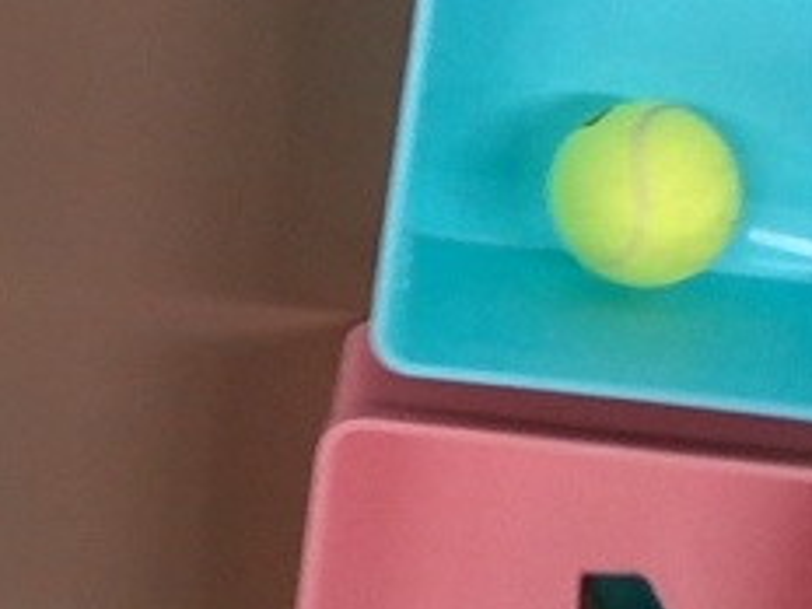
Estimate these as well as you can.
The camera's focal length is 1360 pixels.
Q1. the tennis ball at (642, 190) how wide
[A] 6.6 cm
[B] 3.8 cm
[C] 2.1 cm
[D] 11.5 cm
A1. [A] 6.6 cm

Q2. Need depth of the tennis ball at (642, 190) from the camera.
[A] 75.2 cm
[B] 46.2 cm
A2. [B] 46.2 cm

